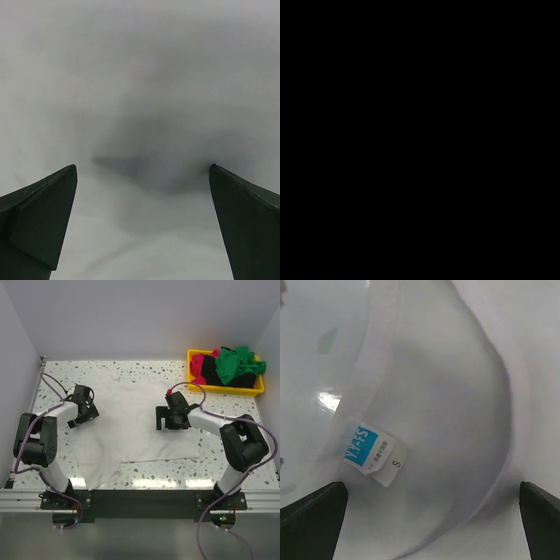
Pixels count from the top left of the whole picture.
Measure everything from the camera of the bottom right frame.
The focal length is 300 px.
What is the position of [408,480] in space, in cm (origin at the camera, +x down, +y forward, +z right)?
(3.1, 15.0, -0.5)

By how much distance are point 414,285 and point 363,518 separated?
116mm

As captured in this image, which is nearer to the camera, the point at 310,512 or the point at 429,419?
the point at 310,512

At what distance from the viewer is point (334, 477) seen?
153 millimetres

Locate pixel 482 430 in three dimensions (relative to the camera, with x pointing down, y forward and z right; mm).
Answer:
(5, 142, 30)

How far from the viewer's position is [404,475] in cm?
15.0

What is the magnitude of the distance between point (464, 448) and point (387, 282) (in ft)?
0.265

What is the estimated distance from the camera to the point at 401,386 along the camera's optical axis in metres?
0.140

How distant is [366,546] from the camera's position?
0.529ft

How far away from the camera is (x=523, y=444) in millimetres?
142

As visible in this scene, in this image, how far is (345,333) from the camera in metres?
0.136

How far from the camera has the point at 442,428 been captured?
143mm

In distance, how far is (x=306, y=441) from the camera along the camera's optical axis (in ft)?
0.490

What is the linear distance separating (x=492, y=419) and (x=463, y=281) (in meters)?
0.061

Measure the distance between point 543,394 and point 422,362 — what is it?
5.8 cm

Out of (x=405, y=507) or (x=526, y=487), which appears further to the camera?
(x=405, y=507)
